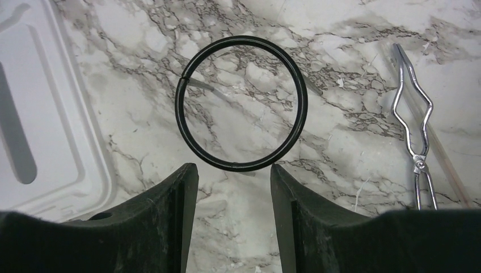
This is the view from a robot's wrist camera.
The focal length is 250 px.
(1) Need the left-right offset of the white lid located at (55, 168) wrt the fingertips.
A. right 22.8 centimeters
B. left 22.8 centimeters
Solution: B
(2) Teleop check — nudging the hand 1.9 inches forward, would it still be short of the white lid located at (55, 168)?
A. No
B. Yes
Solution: B
